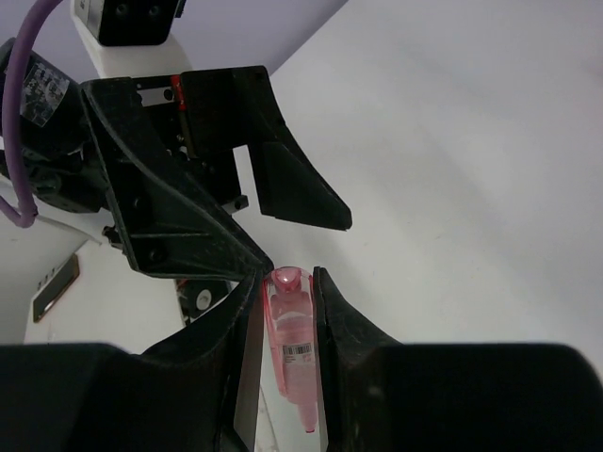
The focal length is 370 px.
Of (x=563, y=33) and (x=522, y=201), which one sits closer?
(x=522, y=201)

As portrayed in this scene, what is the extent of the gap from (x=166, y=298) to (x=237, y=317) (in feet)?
1.785

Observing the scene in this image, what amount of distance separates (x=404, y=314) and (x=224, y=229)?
247 millimetres

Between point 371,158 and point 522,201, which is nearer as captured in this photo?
point 522,201

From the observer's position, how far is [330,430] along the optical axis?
0.029 m

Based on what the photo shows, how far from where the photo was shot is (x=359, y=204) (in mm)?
446

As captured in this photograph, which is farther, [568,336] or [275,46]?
[275,46]

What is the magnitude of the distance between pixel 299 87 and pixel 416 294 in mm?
409

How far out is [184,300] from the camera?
0.552m

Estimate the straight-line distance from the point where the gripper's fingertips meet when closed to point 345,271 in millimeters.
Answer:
277

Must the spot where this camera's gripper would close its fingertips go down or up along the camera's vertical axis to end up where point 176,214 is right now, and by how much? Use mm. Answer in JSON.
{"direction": "up", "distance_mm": 26}

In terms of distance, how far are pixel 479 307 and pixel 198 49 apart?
0.597m

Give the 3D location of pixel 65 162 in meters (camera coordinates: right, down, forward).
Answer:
(-0.177, -0.049, 0.274)

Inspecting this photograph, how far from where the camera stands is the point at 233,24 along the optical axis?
0.628m

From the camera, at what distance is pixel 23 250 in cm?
86.5

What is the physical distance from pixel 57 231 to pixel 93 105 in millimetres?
834

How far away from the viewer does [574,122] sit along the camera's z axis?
13.42 inches

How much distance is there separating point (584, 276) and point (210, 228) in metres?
0.290

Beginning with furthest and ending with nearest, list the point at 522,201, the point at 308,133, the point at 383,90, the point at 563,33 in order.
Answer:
the point at 308,133 → the point at 383,90 → the point at 563,33 → the point at 522,201

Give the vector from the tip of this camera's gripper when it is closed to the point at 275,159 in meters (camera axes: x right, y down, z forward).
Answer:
(-0.012, -0.062, 0.085)

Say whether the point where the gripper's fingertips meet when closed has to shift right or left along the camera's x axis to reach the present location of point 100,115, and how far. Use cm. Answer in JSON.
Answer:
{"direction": "left", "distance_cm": 8.4}

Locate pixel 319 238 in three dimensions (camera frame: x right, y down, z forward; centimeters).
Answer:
(2.0, 1.2, 46.0)

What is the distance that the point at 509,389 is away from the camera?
0.031 meters

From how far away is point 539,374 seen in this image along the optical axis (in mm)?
33

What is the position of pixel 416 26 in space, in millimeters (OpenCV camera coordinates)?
(158, -280, 512)

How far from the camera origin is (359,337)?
7.9 centimetres

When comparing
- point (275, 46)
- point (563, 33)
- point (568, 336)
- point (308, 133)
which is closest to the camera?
point (568, 336)
